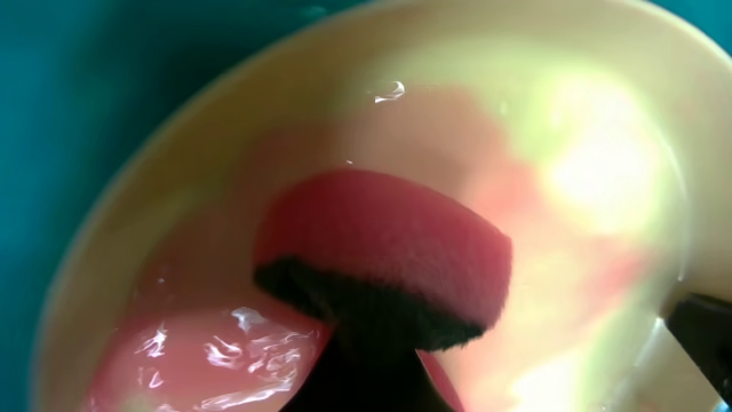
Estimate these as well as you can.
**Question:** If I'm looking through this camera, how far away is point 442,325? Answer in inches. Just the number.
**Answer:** 3.7

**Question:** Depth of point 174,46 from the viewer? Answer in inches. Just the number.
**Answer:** 2.7

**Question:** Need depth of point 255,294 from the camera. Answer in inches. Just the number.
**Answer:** 3.5

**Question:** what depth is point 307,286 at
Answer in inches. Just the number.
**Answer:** 3.3

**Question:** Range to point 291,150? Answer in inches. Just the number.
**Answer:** 3.2

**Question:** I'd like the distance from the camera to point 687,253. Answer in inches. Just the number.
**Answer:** 4.4

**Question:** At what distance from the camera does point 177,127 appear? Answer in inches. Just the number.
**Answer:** 2.9

